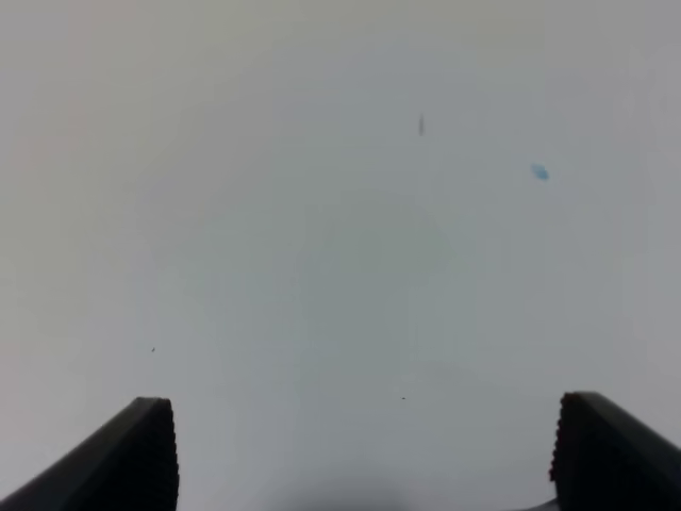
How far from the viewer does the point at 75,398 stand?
35.9 cm

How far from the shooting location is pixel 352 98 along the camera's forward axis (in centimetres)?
37.2

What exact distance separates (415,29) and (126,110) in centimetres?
17.2

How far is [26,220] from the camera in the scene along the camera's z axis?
363 mm

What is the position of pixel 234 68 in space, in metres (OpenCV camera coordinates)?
(-0.064, -0.109, 0.371)

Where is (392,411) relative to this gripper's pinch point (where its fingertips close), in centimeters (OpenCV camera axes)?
(2.2, 5.5, 23.9)

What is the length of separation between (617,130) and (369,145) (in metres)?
0.142

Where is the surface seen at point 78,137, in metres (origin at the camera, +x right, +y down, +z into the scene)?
(-0.151, -0.069, 0.367)

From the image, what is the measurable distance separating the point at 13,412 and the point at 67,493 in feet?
1.023

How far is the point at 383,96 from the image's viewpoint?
372 mm

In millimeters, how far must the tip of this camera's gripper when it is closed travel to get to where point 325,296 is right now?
243

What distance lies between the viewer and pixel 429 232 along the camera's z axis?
0.369m

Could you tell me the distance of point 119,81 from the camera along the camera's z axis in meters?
0.369

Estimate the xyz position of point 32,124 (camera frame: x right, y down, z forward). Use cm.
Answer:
(-17.6, -7.6, 36.6)

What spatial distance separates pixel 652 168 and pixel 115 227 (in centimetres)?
30.7

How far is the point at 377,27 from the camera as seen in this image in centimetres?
37.4

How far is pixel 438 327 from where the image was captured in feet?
1.201

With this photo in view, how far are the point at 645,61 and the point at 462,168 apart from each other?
0.402 ft

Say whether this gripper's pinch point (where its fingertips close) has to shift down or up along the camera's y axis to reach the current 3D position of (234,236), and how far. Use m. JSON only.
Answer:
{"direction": "up", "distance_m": 0.043}

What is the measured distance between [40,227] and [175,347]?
0.100 meters

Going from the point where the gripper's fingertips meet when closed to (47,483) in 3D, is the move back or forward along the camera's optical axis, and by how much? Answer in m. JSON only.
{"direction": "back", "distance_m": 0.036}

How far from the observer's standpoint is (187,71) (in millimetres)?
371
